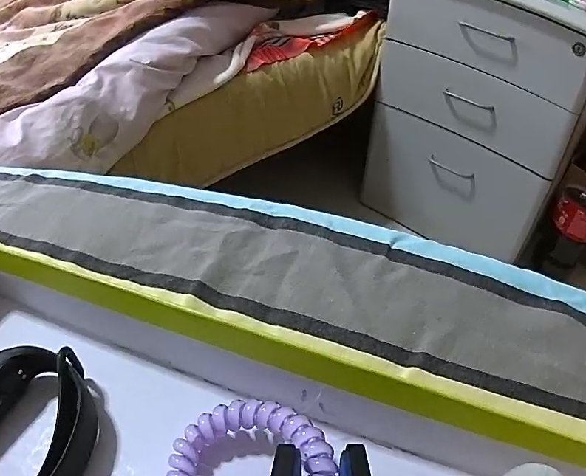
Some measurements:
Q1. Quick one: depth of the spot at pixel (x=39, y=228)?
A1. It's roughly 21.6 cm from the lens.

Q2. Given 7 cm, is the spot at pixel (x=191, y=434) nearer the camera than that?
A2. No

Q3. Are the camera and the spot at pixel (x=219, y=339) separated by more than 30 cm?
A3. No

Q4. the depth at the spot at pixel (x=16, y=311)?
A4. It's roughly 16.9 cm from the lens.

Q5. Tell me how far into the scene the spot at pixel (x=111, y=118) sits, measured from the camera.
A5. The spot at pixel (x=111, y=118) sits about 50.5 cm away.

